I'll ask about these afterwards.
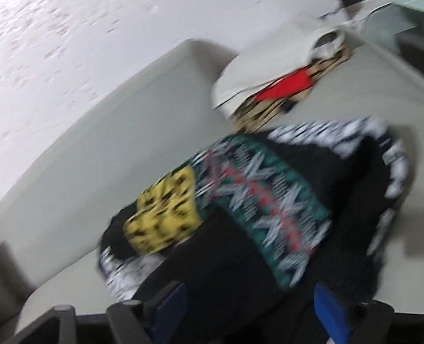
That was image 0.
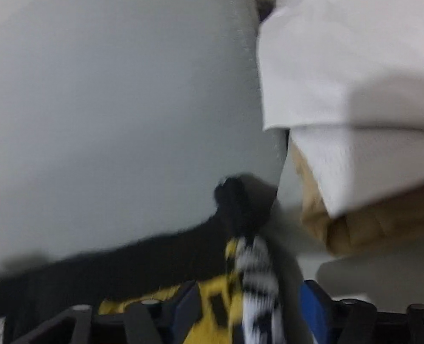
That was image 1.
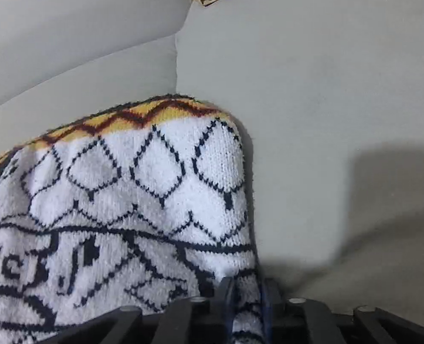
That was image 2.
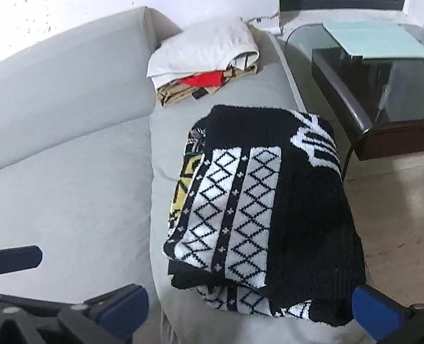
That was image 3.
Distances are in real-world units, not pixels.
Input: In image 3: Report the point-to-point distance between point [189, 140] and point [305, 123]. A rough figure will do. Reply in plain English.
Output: ~0.17 m
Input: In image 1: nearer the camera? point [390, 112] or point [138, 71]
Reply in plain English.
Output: The nearer one is point [390, 112].
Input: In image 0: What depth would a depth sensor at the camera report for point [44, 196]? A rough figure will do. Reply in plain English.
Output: The depth is 0.75 m.
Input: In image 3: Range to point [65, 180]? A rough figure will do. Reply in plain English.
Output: About 0.67 m.
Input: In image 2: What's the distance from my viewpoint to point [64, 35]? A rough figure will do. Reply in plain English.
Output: Around 0.44 m.
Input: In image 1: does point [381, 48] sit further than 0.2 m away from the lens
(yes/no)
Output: No
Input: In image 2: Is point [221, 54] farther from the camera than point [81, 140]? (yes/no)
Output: Yes
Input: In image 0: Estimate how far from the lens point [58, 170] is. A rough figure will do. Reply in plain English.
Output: That's 0.72 m.
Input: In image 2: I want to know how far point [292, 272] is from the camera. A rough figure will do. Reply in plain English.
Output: Estimated at 0.13 m.
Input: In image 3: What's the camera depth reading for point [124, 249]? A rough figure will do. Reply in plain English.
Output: About 0.52 m from the camera.
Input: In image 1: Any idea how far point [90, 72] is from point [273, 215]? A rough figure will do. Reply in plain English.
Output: Best guess: 0.16 m.
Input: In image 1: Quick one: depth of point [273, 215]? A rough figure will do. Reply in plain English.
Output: It's about 0.20 m away.
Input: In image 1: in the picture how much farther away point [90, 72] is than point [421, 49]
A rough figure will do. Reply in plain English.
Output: Approximately 0.11 m.
